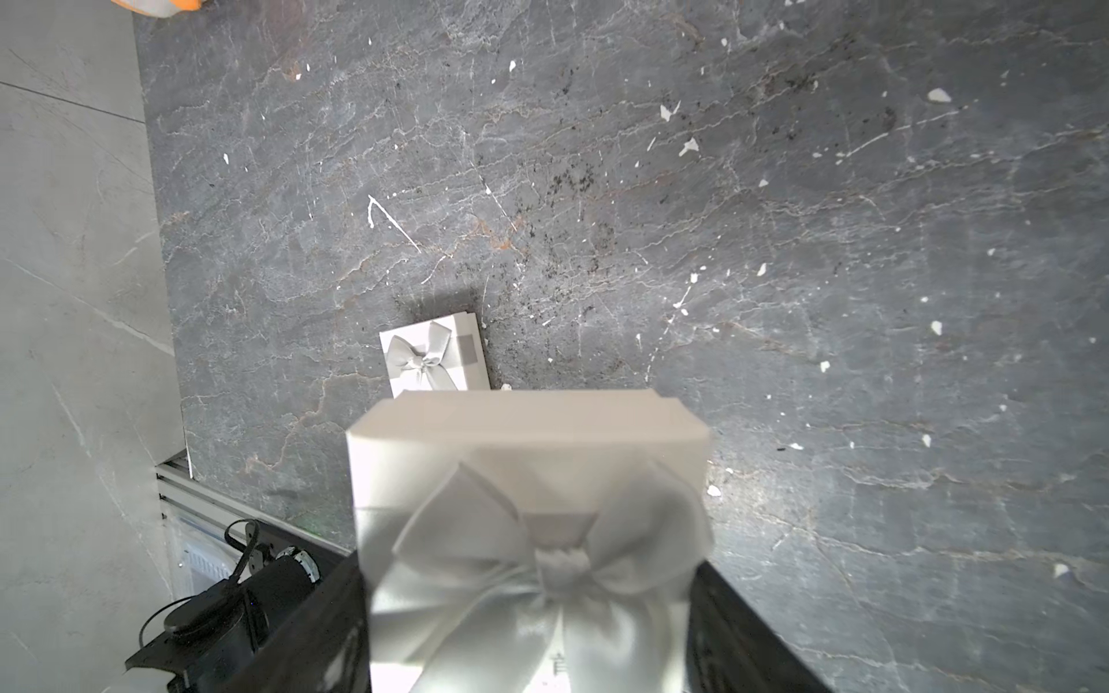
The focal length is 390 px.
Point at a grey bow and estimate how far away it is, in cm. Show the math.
Position in the image: (614, 648)
Endpoints: (383, 577), (691, 577)
Apparent size = 691 - 383 = 308 px
Physical size ≈ 6.4 cm
Depth = focal length * physical size / apparent size = 390 * 6.4 / 308 = 8.1 cm
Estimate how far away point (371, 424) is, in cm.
8.4
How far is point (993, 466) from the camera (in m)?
0.200
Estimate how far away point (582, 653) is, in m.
0.080
